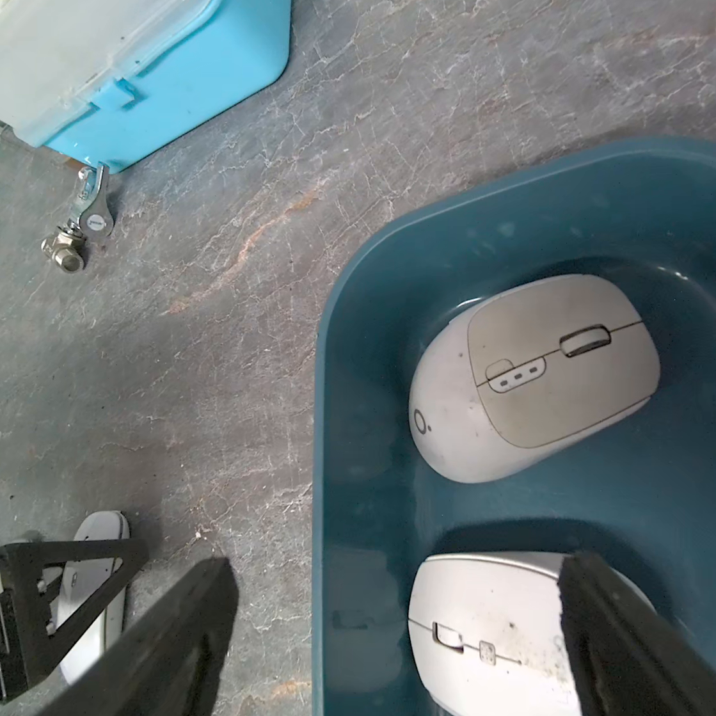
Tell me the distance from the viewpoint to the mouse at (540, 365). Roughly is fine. 0.16 m.
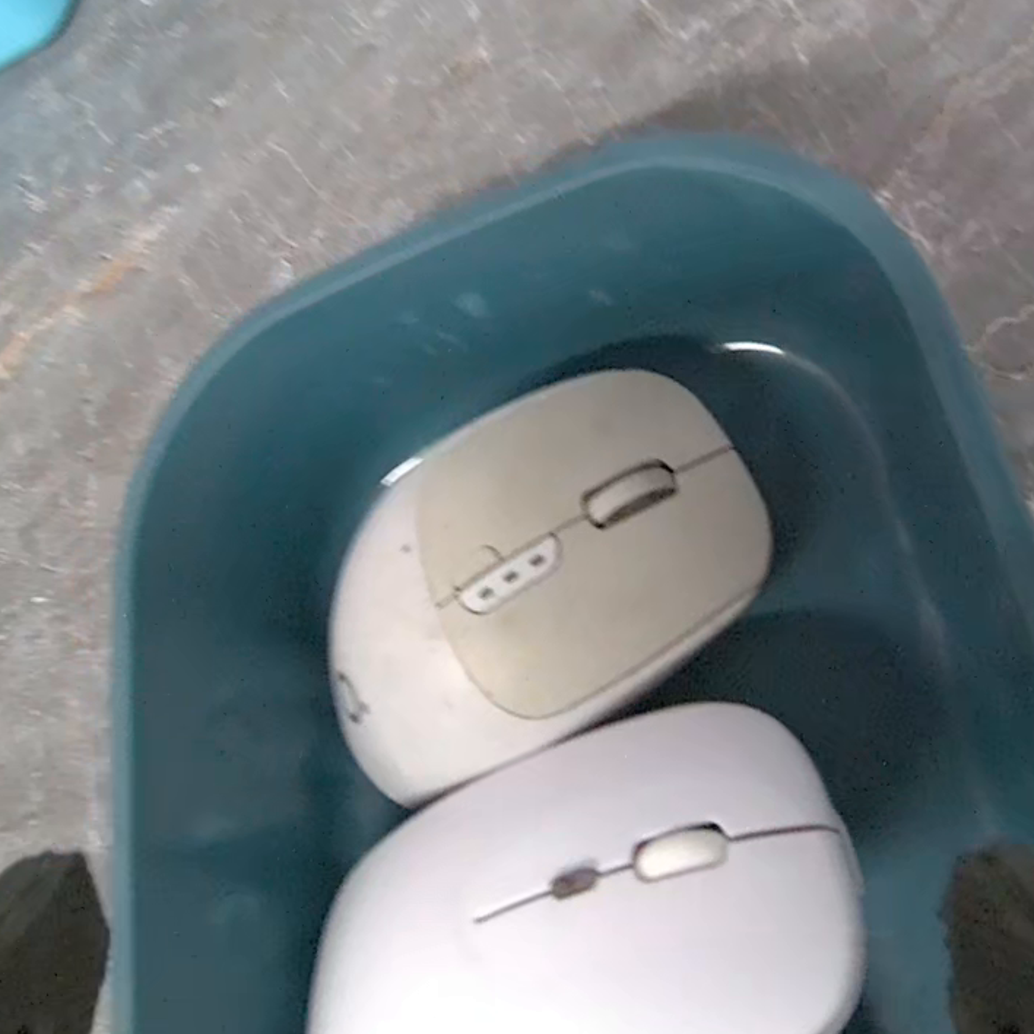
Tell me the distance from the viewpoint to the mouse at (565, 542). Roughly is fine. 0.19 m.
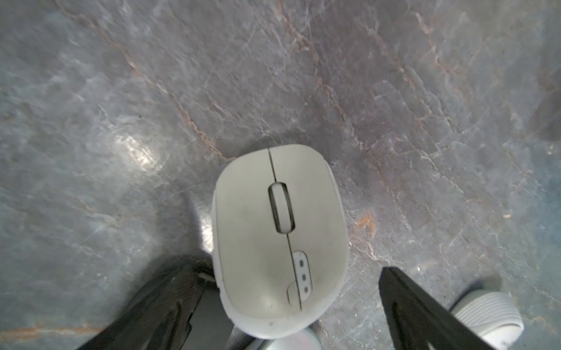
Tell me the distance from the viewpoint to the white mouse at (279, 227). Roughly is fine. 0.09 m.
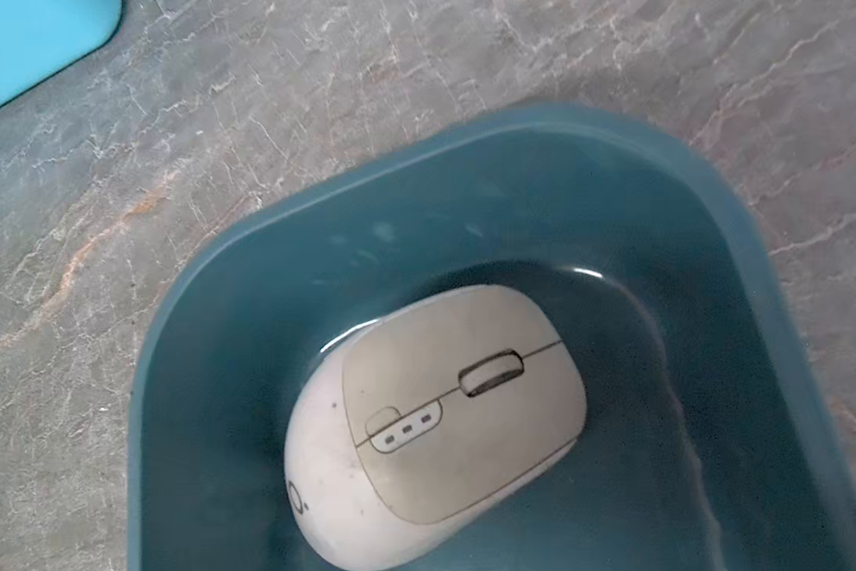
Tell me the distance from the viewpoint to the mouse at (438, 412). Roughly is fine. 0.15 m.
